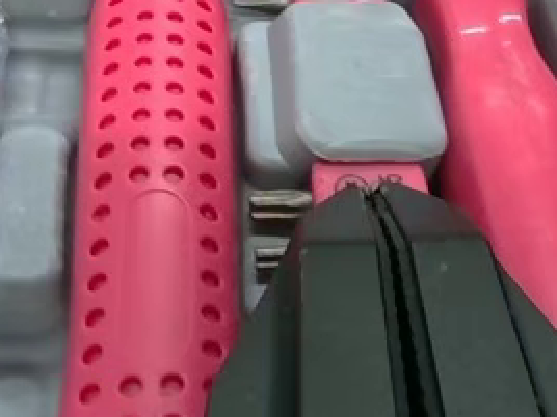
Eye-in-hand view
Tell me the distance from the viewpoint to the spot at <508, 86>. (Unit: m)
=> 0.122
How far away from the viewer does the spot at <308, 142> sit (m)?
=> 0.116
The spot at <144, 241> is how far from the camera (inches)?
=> 3.9
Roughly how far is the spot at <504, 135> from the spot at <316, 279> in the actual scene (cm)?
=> 5.5
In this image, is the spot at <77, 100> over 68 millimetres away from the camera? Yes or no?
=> Yes.
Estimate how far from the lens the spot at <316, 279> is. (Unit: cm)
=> 7.4
